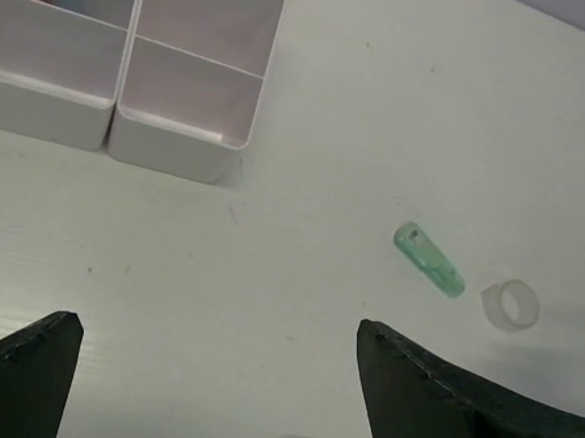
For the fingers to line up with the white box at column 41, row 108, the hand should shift 12.6 centimetres left.
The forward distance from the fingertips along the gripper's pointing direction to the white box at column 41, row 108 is 21.8 centimetres.
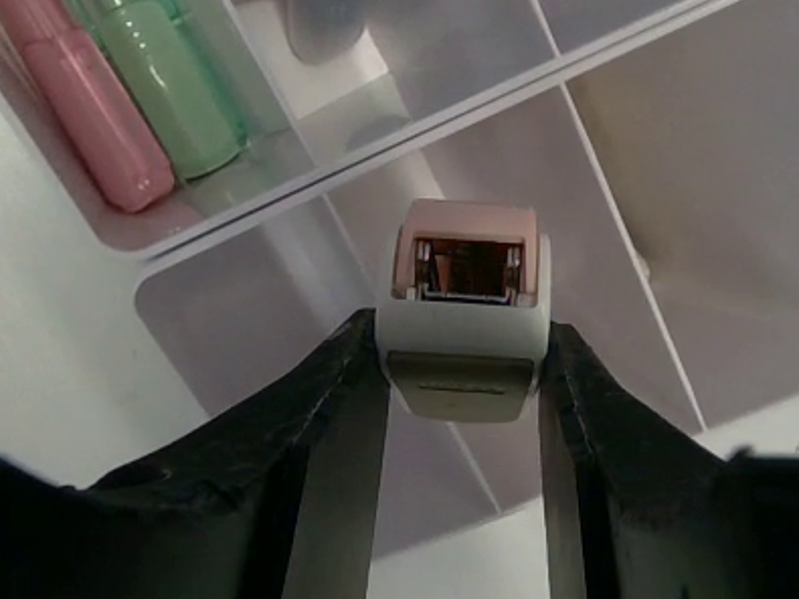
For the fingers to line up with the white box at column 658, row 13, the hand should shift 3.8 centimetres right.
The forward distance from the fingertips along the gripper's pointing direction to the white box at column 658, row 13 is 5.5 centimetres.
